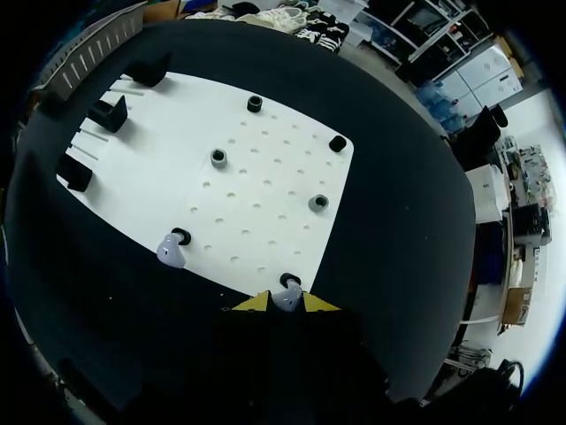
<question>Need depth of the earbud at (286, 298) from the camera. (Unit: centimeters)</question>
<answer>Roughly 9.3 centimeters.</answer>
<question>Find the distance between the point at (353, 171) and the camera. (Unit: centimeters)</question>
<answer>Roughly 16.8 centimeters.</answer>
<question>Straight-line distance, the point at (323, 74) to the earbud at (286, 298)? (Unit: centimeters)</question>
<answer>Roughly 25.2 centimeters.</answer>
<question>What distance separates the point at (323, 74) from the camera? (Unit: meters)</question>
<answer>Roughly 0.183 meters.</answer>
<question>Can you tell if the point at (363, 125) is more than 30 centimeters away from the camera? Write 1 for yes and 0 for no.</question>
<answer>0</answer>
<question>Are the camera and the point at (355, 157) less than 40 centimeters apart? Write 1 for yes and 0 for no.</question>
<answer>1</answer>
